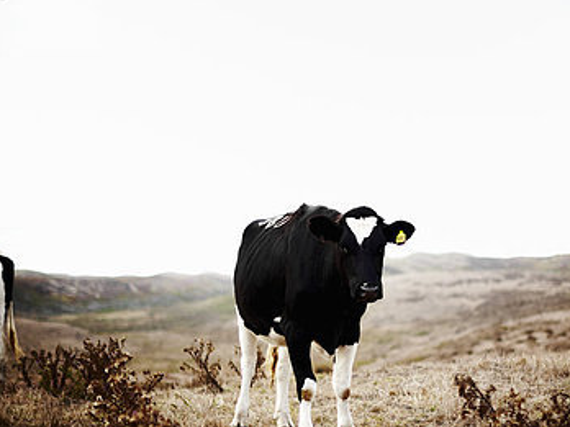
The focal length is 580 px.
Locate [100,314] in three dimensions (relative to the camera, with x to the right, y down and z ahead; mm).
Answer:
(-16816, 9456, 55163)

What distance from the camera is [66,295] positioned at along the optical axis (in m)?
58.2

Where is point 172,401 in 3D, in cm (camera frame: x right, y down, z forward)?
(-195, 330, 1024)

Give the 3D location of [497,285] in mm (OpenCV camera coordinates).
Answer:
(17911, 6088, 47490)

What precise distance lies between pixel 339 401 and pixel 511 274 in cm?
5310

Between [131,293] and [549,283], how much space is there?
40.9m

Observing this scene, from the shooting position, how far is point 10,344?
13768mm

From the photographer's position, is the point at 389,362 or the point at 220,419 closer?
the point at 220,419

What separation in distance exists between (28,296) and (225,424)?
175 ft

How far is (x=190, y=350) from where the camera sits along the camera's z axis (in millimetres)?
12168

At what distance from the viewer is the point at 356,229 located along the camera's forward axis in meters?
6.94

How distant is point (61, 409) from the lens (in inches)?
362

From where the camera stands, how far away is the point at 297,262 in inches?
296

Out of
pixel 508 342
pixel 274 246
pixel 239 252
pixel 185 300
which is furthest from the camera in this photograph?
pixel 185 300

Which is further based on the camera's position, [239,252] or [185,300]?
[185,300]

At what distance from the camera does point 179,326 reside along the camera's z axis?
4515 centimetres

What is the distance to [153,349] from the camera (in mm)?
35245

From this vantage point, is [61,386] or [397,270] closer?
[61,386]

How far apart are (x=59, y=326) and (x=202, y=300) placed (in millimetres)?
26337

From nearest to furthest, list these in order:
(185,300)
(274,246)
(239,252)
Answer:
(274,246) → (239,252) → (185,300)

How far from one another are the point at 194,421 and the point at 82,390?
3.29 m

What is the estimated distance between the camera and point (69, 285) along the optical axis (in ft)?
198

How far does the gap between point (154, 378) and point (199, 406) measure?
1.84m
